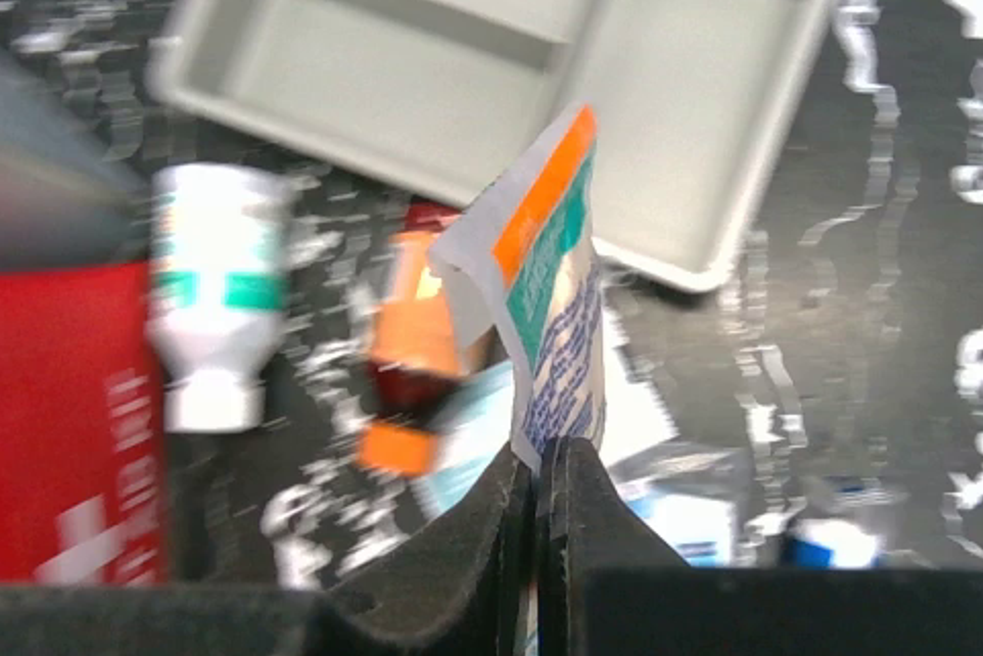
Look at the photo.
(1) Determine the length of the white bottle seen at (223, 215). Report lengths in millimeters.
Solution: It comes to about 100 millimeters.
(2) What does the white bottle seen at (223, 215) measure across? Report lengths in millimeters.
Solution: It measures about 47 millimeters.
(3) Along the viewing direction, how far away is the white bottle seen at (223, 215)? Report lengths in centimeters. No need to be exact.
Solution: The white bottle seen at (223, 215) sits about 30 centimeters away.
